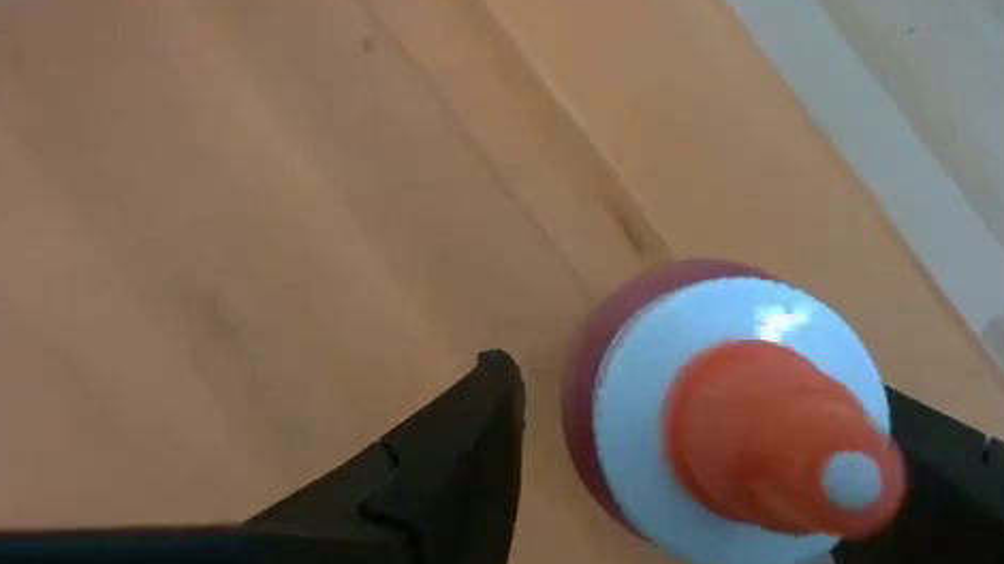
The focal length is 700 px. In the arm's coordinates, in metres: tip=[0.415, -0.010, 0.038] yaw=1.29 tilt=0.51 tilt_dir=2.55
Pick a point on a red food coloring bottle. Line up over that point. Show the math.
Red food coloring bottle: at (729, 415)
Spot straight below the gripper: (660, 377)
Offset right in the picture ≈ -0.005 m (measured parallel to the ground, though from here the point appears right of the landing spot)
Offset up in the picture ≈ -0.002 m
Picture right, in the arm's axes = (cos(yaw), sin(yaw)) = (cos(1.29), sin(1.29)) = (0.277, 0.961)
Picture up, in the arm's axes = (-sin(yaw), cos(yaw)) = (-0.961, 0.277)
Move = offset right × picture right + offset up × picture up = -0.005 × (0.277, 0.961) + (-0.002) × (-0.961, 0.277) = (0.001, -0.005) m
Target = tip + move = (0.415, -0.010) + (0.001, -0.005) = (0.416, -0.015) m
Distance to move = √(0.001² + (-0.005)²) = 0.005 m
Lined up before the move (within 0.02 m)? 0.005 < 0.02, so yes
